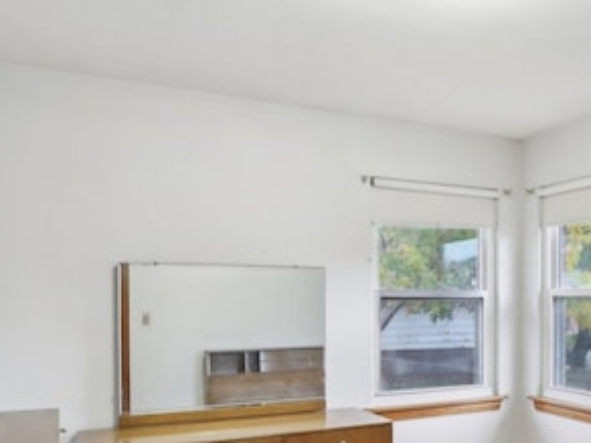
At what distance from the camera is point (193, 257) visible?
327 cm

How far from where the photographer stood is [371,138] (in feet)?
12.1

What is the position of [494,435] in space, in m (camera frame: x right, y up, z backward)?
(1.26, -1.36, -3.74)

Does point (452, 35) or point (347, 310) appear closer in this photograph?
point (452, 35)

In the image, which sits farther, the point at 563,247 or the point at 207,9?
the point at 563,247

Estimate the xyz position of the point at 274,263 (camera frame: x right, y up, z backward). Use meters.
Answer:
(-0.10, -0.24, -3.41)

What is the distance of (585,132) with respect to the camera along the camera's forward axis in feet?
11.4

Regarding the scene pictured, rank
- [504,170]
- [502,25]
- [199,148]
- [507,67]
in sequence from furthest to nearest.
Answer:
1. [504,170]
2. [199,148]
3. [507,67]
4. [502,25]

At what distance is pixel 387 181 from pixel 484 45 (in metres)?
1.21

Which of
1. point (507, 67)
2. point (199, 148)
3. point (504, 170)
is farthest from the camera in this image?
point (504, 170)

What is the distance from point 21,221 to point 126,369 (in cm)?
80

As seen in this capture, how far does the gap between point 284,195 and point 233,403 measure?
3.70 ft

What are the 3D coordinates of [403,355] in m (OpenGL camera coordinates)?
(0.65, -0.81, -3.68)

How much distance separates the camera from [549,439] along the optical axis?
3520 mm

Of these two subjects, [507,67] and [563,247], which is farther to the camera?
[563,247]

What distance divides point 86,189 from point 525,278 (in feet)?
8.46

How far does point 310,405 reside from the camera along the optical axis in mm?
3332

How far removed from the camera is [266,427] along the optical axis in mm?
2947

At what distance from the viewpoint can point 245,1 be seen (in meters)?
2.37

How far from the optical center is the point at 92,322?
3.08 m

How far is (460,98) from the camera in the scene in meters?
3.28

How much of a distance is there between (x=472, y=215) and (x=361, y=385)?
128 cm

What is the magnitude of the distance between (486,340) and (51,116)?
268 centimetres
